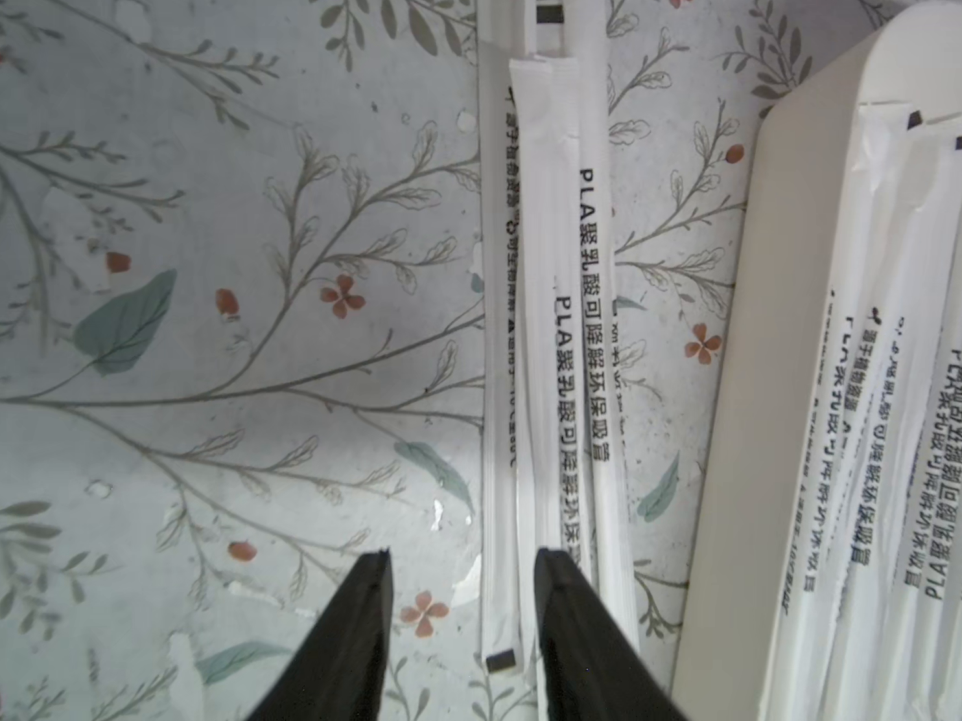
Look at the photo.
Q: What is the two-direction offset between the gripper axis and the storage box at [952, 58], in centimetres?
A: 14.6 centimetres right, then 9.7 centimetres up
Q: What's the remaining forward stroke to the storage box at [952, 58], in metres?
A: Roughly 0.090 metres
